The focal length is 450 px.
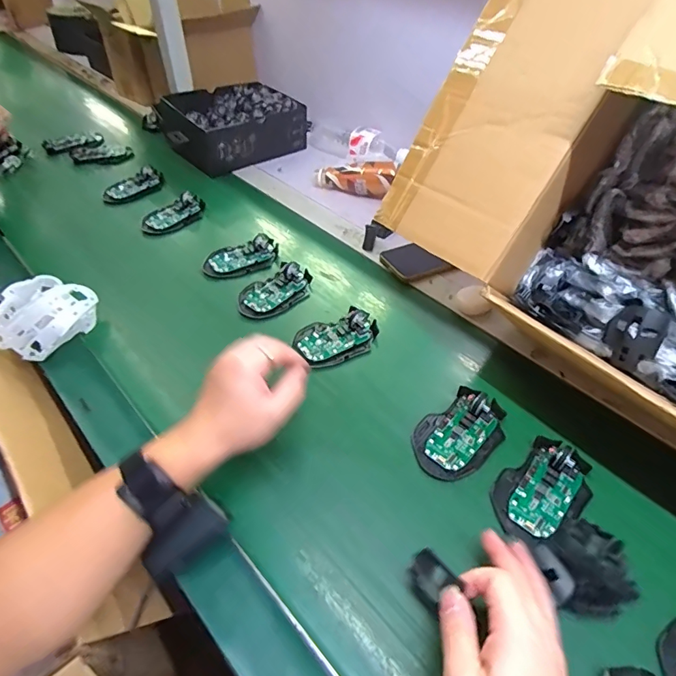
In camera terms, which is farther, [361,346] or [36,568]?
[361,346]

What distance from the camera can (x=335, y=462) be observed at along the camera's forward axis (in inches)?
18.23

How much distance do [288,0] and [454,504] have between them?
3.543 ft

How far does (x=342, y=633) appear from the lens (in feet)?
1.193

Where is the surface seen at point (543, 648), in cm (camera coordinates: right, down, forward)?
(13.3, 20.0, 29.2)

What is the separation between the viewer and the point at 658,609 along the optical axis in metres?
0.378

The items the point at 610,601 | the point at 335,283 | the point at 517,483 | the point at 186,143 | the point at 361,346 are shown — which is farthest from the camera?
the point at 186,143

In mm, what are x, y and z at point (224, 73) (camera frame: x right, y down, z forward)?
(-247, -575, 985)

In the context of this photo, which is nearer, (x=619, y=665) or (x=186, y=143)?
(x=619, y=665)

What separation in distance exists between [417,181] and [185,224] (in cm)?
43.6

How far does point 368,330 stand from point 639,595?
37.2 centimetres

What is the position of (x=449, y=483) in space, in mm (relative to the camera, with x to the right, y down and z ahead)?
(112, 146, 457)

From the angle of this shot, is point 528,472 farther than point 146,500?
Yes

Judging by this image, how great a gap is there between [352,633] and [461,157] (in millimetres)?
460

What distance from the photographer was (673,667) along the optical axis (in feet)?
1.136

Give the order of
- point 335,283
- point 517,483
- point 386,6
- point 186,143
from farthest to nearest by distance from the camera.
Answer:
point 386,6, point 186,143, point 335,283, point 517,483

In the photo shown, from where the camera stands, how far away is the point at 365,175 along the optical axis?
80.2cm

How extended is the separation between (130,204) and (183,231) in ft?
0.549

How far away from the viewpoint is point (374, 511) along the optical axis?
0.439m

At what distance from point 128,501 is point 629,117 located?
599mm

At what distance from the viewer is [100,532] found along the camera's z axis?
13.88 inches

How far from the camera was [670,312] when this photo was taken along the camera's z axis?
44.3 cm

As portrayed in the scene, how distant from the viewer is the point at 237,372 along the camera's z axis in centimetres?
41.0
